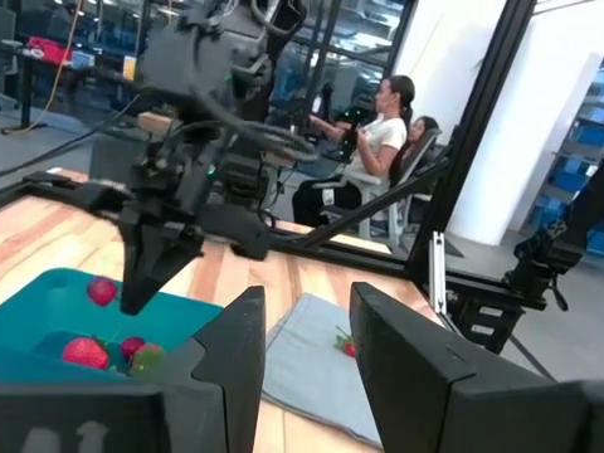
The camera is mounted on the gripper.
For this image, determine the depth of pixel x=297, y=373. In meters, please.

Depth: 0.439 m.

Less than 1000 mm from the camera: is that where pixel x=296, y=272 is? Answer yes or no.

yes

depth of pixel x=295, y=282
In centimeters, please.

It's 65.7 cm away.

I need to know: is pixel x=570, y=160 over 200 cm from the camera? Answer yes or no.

yes

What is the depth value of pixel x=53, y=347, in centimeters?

Around 36.7 cm.

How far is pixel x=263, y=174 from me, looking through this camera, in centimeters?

Somewhere near 71.6 cm.

